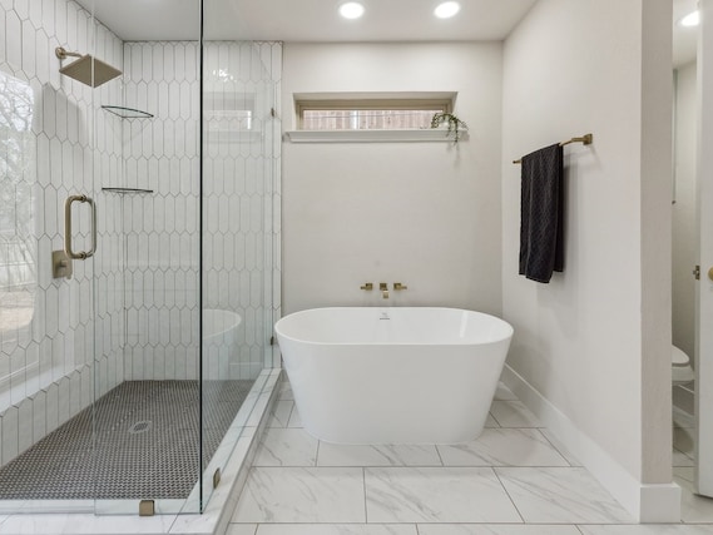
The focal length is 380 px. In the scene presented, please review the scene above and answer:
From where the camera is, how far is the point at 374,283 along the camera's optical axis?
293 cm

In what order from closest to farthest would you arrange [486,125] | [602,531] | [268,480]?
1. [602,531]
2. [268,480]
3. [486,125]

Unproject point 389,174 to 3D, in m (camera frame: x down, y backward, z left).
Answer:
(-0.70, -2.89, -0.24)

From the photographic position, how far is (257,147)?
2.40 m

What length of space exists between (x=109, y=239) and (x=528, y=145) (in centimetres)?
245

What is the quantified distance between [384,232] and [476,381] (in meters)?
1.33

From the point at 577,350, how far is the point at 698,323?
50 cm

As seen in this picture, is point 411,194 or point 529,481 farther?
point 411,194

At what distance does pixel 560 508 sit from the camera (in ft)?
5.24

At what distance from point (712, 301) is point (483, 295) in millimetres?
1435

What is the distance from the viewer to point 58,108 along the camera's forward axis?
6.50ft

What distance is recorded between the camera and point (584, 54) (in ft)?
6.21

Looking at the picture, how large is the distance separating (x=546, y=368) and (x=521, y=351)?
0.35 meters

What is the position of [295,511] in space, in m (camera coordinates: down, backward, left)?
(1.00, -1.56, 0.25)

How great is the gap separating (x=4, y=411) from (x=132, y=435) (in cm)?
69

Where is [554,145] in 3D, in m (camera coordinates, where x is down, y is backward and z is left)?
(-0.65, -2.05, -1.05)

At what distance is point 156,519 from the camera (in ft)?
4.24

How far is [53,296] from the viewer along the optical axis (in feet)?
6.58

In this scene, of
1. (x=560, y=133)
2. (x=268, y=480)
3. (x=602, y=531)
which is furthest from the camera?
(x=560, y=133)

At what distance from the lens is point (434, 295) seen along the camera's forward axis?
2.93 m

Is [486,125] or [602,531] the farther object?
[486,125]

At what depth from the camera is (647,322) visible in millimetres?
1529

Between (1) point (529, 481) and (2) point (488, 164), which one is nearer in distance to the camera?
(1) point (529, 481)
